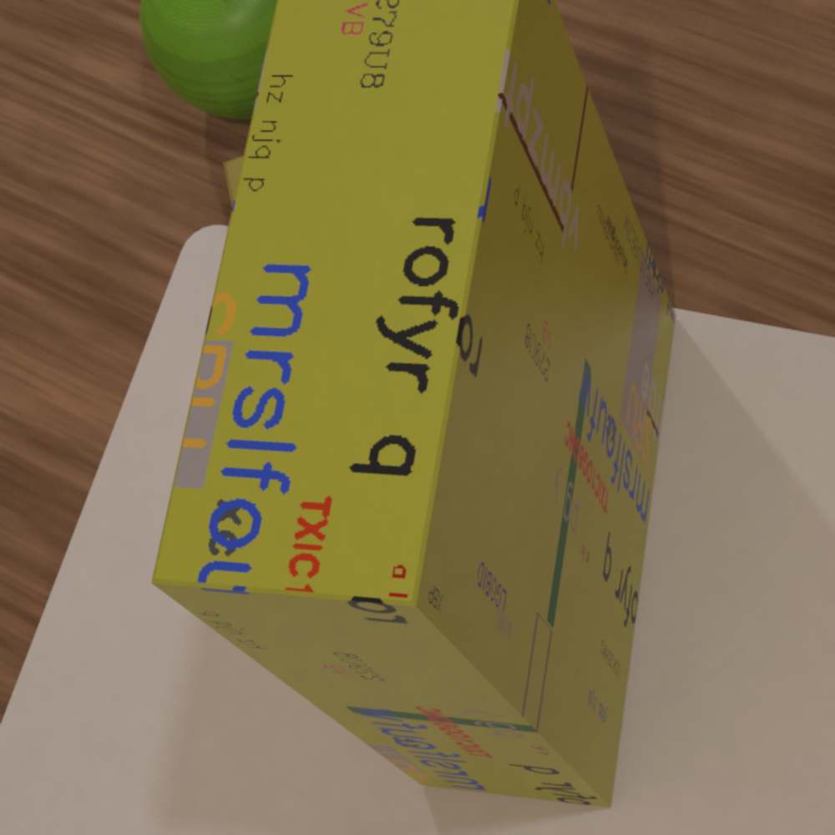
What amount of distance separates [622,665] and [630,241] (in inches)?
4.82

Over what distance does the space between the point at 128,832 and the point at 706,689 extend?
0.182 metres

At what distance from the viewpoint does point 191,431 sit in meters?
0.421

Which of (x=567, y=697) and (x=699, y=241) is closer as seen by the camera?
(x=567, y=697)

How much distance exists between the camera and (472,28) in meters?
0.439

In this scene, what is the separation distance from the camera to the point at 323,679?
474mm

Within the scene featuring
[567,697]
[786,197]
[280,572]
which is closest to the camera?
[280,572]

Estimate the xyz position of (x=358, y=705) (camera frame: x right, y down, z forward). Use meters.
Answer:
(-0.015, 0.071, 0.497)

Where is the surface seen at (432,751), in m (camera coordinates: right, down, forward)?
(0.004, 0.090, 0.540)

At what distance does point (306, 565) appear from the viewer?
40.3 centimetres

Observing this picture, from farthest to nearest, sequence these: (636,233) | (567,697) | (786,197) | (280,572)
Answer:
1. (786,197)
2. (636,233)
3. (567,697)
4. (280,572)

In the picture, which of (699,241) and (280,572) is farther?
(699,241)

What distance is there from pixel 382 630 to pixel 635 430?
18.2 centimetres

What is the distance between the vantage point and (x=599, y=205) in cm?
52.2

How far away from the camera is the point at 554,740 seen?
1.664 ft

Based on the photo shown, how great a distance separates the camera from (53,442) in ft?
2.222

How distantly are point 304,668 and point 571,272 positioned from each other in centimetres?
11.8

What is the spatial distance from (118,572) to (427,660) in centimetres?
23.4

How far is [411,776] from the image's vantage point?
1.913 feet

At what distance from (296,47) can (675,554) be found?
220 mm

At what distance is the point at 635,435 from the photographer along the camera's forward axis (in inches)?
22.83

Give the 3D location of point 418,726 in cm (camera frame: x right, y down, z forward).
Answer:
(0.0, 7.8, 50.9)
